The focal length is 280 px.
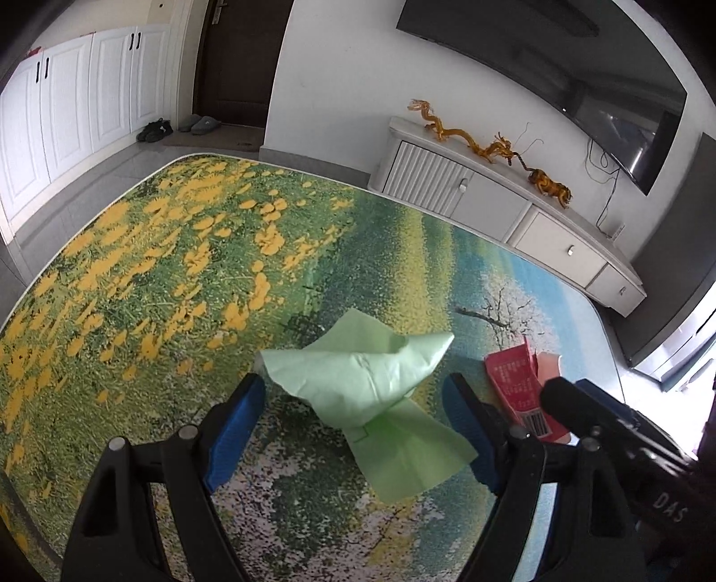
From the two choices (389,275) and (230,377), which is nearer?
(230,377)

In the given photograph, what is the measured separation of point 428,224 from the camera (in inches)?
10.46

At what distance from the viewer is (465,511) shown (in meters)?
0.101

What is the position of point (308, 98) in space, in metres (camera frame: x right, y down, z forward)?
(-0.206, -0.928, 0.990)

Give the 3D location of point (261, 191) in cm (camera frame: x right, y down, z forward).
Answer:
(-8.7, -10.3, 23.3)

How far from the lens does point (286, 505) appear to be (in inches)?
3.57

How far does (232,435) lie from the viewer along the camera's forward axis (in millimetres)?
76

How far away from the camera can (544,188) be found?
93.6 centimetres

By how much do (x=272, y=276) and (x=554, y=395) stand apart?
175 mm

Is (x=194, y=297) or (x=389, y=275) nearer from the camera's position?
(x=194, y=297)

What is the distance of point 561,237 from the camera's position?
0.947 m

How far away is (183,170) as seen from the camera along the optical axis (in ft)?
0.770

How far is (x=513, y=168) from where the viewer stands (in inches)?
39.40

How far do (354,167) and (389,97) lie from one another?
38.8 centimetres

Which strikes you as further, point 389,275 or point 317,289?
point 389,275

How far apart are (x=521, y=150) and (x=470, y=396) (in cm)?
133.8

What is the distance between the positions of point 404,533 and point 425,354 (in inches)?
3.41

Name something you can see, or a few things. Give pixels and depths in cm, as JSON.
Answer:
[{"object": "crumpled light green plastic bag", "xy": [372, 385], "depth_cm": 9.7}, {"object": "landscape-printed table", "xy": [157, 269], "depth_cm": 14.9}]
